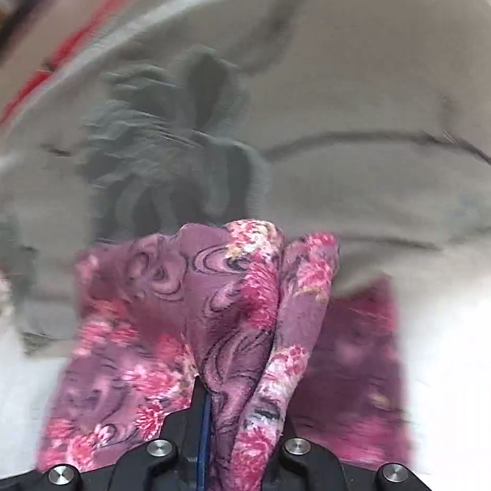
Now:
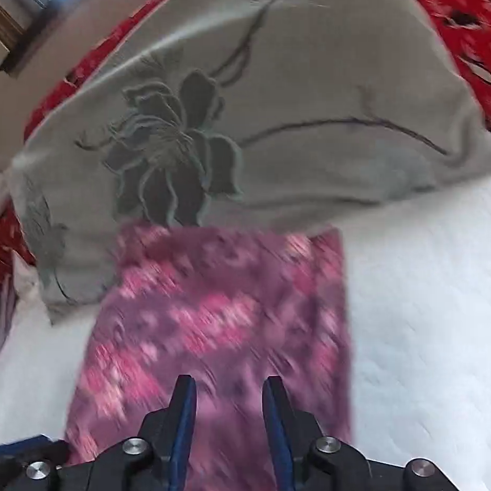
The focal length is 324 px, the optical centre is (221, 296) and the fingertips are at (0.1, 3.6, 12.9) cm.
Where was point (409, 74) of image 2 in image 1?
out of view
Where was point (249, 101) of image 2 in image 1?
[284, 97]
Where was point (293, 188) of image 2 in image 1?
[335, 222]
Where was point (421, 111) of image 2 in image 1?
out of view
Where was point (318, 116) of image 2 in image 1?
[379, 126]
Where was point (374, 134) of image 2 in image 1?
[448, 160]
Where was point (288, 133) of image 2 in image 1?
[336, 147]
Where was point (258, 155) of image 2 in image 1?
[290, 174]
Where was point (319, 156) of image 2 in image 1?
[375, 182]
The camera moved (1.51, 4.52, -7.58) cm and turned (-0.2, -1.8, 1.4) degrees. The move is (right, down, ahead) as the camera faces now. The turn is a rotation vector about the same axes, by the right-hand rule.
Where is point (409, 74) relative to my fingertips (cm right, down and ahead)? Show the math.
In image 1: out of view, so can't triangulate
Estimated depth: about 17.7 cm
Right of the camera: about 14.9 cm
Down from the camera: about -17.6 cm
From the fingertips = (right, down, depth) - fingertips = (14.9, -17.6, 17.7) - (0.1, 3.6, 12.9) = (14.8, -21.2, 4.8) cm
Would closing now pinch that exact spot? no
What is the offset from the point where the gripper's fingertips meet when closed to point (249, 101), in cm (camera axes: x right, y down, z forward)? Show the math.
In image 1: (284, 97)
Lens distortion: significant, but it mostly cancels in the depth
Without the rotation = (284, 97) rotated by (0.2, 1.8, -1.4) degrees = (290, 93)
Parallax in x = 290 - 249 = 41 px
Pixels from centre = 290 - 221 = 69 px
Depth = (focal length * move right - pixels from centre * move ahead) / parallax = (324 * 1.51 - 69 * (-7.58)) / 41 = (489.24 - (-523.02)) / 41 = 1012.26 / 41 = 24.7 cm
Right of the camera: about 2.5 cm
Down from the camera: about -17.3 cm
From the fingertips = (right, down, depth) - fingertips = (2.5, -17.3, 24.7) - (0.1, 3.6, 12.9) = (2.4, -20.9, 11.8) cm
Would closing now pinch that exact spot? no
